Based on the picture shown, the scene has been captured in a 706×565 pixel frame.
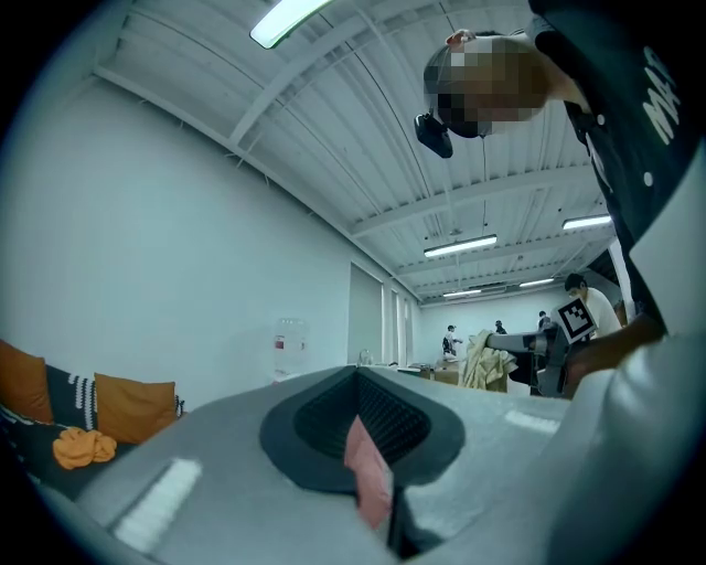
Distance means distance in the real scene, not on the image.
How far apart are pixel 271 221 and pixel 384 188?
52.82 inches

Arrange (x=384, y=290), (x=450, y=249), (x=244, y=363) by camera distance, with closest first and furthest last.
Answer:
(x=244, y=363) < (x=450, y=249) < (x=384, y=290)

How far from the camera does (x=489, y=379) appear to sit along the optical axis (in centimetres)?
20.0

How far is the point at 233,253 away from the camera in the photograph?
119.7 centimetres

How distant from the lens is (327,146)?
52.74 inches

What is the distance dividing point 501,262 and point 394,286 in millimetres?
2691

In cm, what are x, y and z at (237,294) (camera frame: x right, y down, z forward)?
(-93.5, 8.1, 118.1)

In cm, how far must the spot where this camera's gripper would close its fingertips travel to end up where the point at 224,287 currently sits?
141.4

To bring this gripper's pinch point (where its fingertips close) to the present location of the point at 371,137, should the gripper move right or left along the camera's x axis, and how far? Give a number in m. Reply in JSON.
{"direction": "right", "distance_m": 0.150}

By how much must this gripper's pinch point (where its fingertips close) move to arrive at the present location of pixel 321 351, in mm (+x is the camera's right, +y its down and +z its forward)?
(-379, 717, 1694)

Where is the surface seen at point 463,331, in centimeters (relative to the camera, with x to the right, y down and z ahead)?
(316.6, 137.7, 421.3)

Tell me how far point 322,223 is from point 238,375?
2018 millimetres

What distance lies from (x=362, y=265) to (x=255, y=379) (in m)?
2.366

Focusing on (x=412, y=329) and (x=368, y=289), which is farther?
(x=412, y=329)

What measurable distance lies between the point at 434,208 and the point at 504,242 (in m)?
2.064

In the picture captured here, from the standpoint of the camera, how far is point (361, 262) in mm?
2976

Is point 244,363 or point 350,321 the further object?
point 350,321

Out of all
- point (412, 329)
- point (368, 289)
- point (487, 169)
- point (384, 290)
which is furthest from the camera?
point (412, 329)

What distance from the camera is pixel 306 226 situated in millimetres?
1959

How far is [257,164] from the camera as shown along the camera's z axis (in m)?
1.296

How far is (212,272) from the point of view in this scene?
103.8 centimetres

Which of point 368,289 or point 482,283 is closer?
point 368,289

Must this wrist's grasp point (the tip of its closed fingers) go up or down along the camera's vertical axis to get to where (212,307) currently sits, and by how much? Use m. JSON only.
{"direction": "down", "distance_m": 0.118}

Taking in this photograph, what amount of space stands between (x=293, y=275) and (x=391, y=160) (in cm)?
157.5

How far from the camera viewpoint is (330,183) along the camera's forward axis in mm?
1785

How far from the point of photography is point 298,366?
1.204 meters

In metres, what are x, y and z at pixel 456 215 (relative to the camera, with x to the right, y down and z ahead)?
(1.487, -0.998, 2.112)
